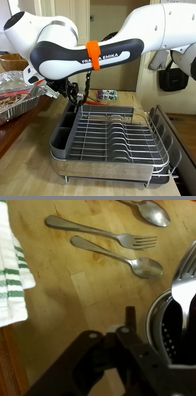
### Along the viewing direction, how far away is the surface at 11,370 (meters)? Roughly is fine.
0.19 m

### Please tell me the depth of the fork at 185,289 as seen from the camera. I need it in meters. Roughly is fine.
0.18 m

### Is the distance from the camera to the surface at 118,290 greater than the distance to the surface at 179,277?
Yep

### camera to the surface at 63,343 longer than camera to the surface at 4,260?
Yep

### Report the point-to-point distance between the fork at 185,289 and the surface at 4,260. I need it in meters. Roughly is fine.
0.17 m

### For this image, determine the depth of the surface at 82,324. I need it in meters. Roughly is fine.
0.34 m

